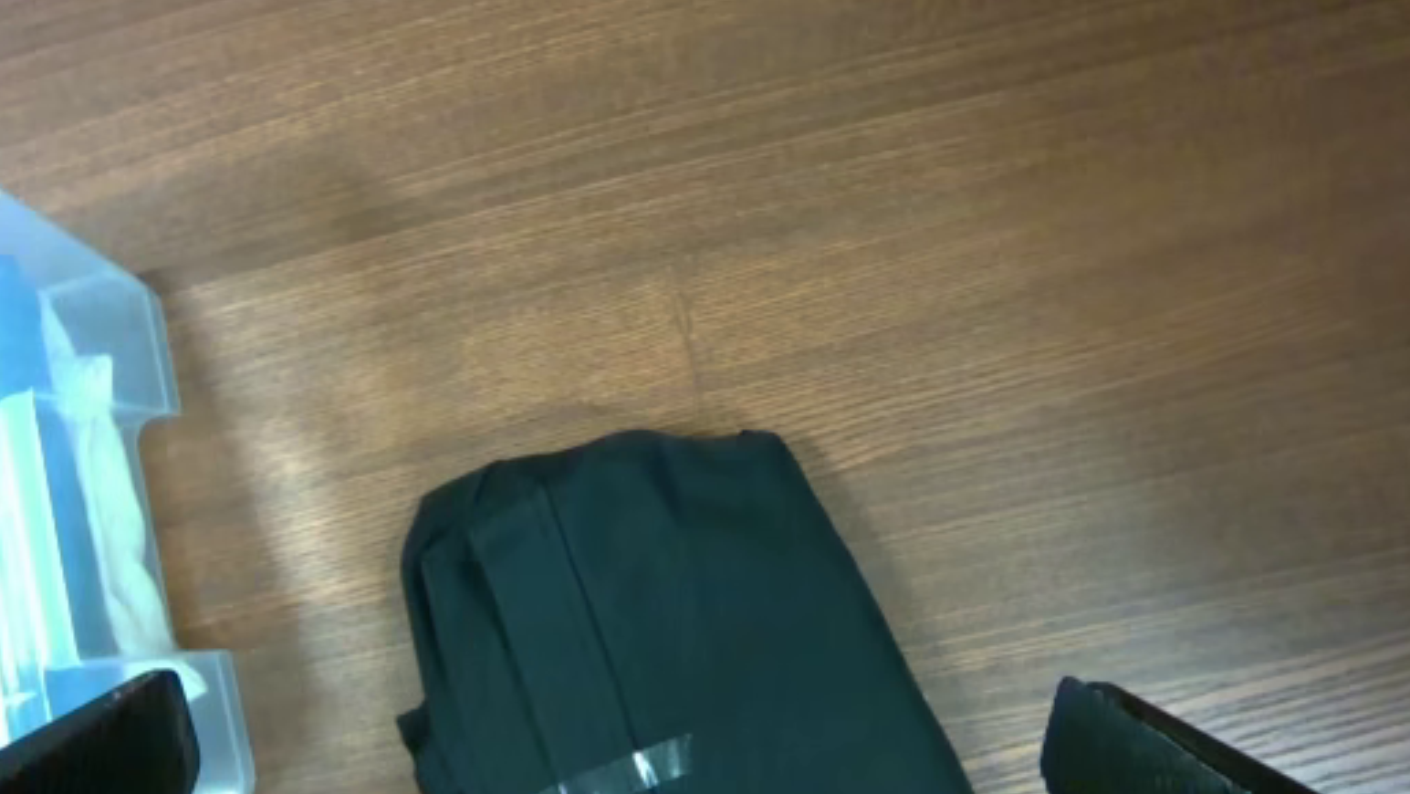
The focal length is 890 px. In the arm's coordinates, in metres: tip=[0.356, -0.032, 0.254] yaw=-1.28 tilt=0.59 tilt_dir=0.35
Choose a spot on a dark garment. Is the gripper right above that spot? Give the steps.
Dark garment: pixel (639, 600)
Going straight down, the gripper lands at: (665, 591)
Gap right in the picture ≈ -0.008 m
Gap up in the picture ≈ -0.004 m
Picture right, in the arm's axes = (cos(yaw), sin(yaw)) = (cos(-1.28), sin(-1.28)) = (0.287, -0.958)
Picture up, in the arm's axes = (-sin(yaw), cos(yaw)) = (0.958, 0.287)
Move = gap right × picture right + gap up × picture up = -0.008 × (0.287, -0.958) + (-0.004) × (0.958, 0.287) = (-0.006, 0.007) m
New position = tip + move = (0.356, -0.032) + (-0.006, 0.007) = (0.350, -0.025) m
Length of the move = √((-0.006)² + 0.007²) = 0.009 m
Lined up (within 0.02 m)? 0.009 < 0.02, so yes
